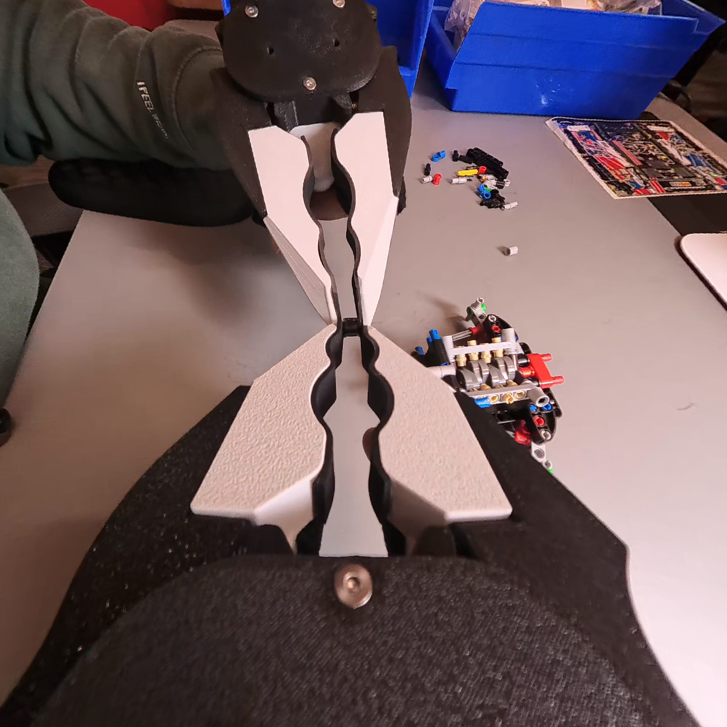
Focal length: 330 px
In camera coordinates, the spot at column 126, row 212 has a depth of 26.7 cm.
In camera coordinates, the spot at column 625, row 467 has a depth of 20.6 cm.
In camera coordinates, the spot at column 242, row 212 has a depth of 27.8 cm.
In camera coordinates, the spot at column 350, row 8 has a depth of 14.7 cm.
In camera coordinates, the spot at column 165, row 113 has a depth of 22.8 cm.
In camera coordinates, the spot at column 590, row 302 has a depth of 27.3 cm.
